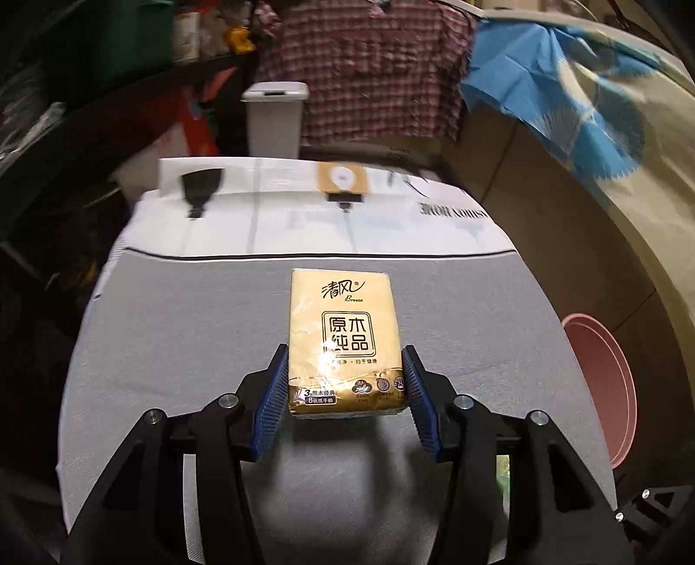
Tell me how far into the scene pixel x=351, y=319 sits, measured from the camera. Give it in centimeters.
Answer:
12.4
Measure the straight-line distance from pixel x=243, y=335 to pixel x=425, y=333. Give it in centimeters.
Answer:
13.8
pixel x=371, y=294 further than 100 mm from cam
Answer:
Yep
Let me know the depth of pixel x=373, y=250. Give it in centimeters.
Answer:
25.6
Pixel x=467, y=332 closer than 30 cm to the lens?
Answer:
Yep
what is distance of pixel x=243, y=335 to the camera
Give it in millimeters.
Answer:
178
